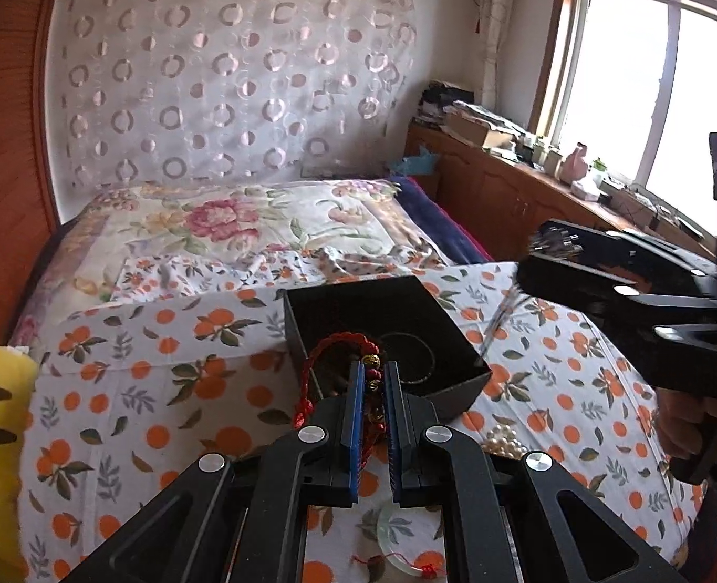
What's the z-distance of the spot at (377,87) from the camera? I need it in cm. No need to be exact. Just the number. 181
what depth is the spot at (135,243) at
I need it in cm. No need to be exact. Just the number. 82
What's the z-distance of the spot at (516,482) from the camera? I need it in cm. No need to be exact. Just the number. 6
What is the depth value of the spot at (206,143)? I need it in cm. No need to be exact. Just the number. 166
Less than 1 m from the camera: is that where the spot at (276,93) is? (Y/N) N
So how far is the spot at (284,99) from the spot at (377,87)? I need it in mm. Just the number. 610
